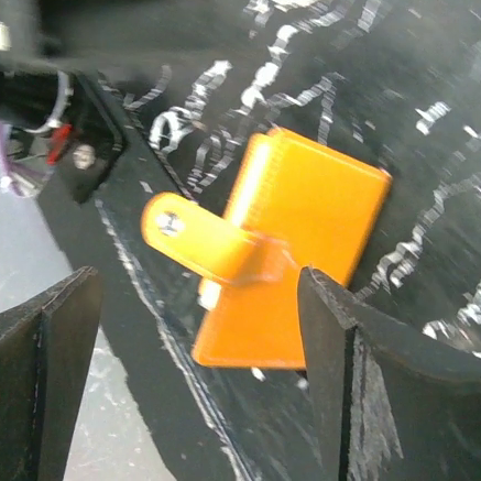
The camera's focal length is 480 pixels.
- Camera view: the orange cover seen at (306,229) left or right of the gripper?
- Going by the photo, right.
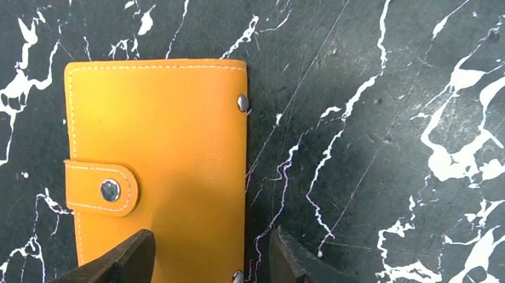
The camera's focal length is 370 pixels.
- Camera view: the holder seen at (157,156) left or right of the gripper?
- Going by the photo, left.
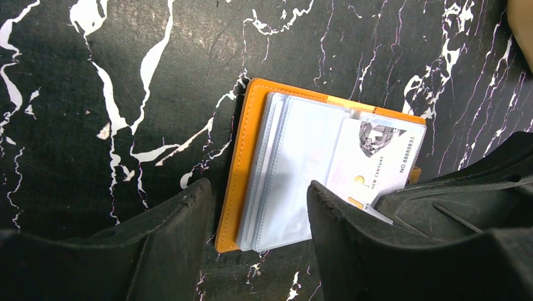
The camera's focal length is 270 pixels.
- Camera view: the credit card seen at (376,163) left or right of the gripper?
- Going by the photo, right.
